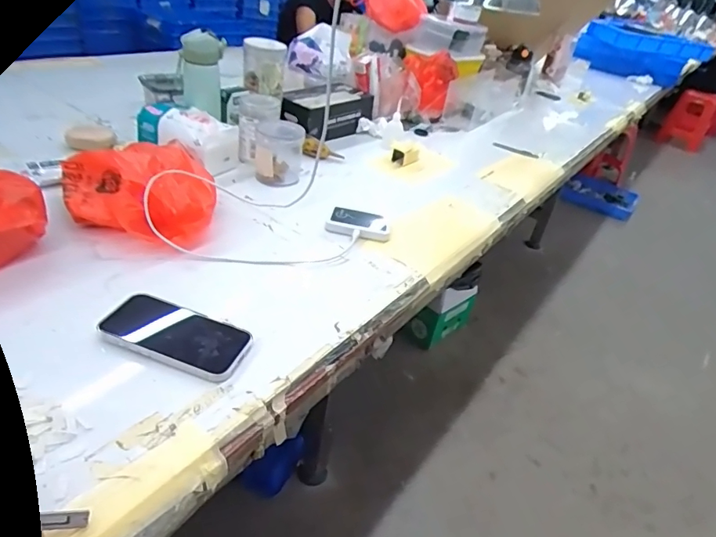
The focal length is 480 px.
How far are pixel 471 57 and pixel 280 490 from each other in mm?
1306

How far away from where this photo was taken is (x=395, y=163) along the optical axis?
1.031m

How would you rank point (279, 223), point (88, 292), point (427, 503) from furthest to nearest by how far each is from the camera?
1. point (427, 503)
2. point (279, 223)
3. point (88, 292)

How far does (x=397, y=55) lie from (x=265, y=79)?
65.6cm

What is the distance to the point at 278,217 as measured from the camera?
2.504 feet

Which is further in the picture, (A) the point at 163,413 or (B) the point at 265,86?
(B) the point at 265,86

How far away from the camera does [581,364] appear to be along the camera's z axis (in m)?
1.763

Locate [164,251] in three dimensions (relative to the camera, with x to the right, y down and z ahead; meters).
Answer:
(-0.252, -0.022, 0.628)

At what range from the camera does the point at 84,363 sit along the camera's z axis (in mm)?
465

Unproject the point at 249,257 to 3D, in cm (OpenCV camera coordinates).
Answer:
(-14.6, -1.4, 64.7)

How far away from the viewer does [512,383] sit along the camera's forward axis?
1.608 m

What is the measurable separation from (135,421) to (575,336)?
5.902ft

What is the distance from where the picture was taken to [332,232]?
751 millimetres

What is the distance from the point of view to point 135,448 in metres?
0.409

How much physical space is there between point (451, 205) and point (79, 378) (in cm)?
66.5

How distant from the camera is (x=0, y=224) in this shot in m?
0.514

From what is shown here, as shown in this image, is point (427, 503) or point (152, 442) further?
point (427, 503)

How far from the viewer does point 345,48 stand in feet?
3.946

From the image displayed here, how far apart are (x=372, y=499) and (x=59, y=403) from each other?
0.941m

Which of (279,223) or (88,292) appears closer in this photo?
(88,292)

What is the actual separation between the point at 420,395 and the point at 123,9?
2227mm

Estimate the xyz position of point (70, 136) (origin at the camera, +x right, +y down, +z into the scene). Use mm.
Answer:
(-469, -215, 783)

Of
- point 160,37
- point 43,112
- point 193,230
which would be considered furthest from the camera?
point 160,37
